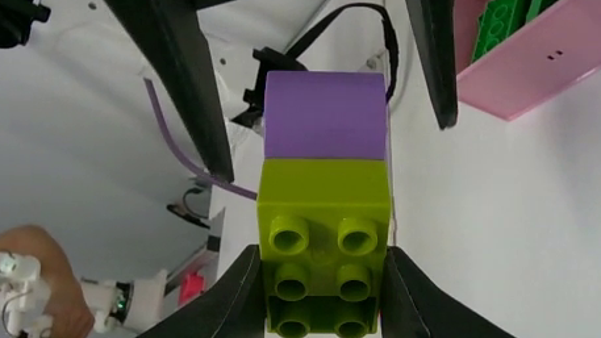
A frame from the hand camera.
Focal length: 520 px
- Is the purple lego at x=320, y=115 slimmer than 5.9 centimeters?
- Yes.
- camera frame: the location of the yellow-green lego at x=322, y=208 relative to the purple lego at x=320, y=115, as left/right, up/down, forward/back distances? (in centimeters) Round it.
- Right: 0 centimeters; down: 2 centimeters; back: 1 centimeter.
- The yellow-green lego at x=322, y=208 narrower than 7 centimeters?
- Yes.
